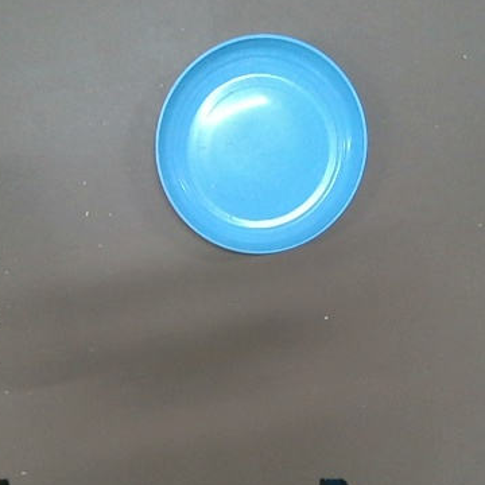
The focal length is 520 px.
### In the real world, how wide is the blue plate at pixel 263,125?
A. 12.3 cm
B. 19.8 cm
B. 19.8 cm

